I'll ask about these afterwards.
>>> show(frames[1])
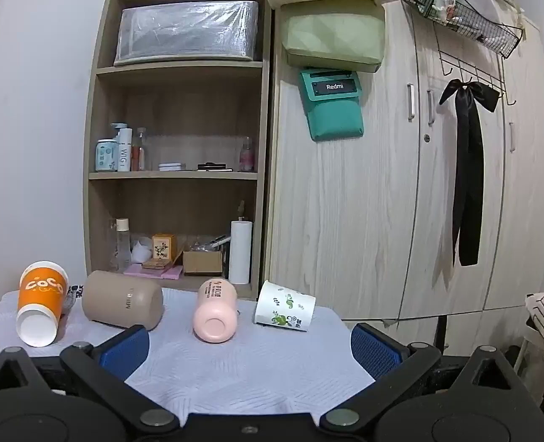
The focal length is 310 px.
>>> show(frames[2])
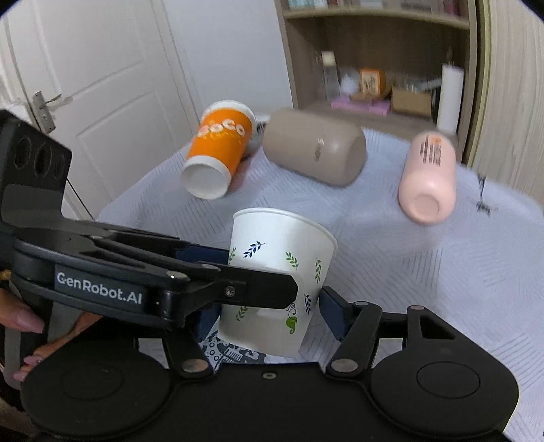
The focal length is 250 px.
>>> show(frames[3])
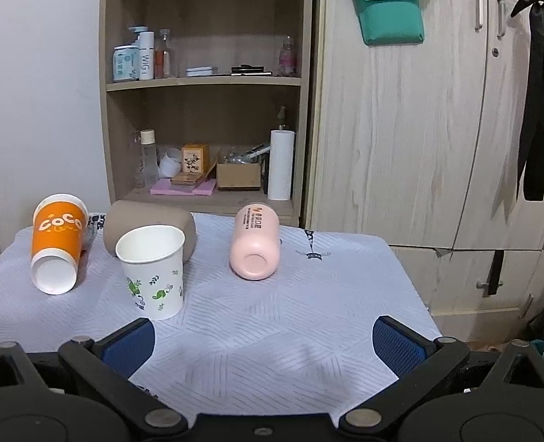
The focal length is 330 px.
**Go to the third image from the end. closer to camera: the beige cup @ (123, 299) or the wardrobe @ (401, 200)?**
beige cup

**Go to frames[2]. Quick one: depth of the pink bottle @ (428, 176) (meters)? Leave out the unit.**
0.191

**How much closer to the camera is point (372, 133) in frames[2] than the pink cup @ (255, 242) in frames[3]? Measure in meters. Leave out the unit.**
0.062

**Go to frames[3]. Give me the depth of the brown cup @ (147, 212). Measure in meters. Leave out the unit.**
0.391

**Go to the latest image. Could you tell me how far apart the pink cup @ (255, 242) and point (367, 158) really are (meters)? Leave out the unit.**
0.425

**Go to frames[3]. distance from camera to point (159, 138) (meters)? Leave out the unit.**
1.020

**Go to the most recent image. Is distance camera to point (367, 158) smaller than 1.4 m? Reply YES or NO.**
YES

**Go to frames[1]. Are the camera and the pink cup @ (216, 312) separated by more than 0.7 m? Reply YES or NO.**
NO

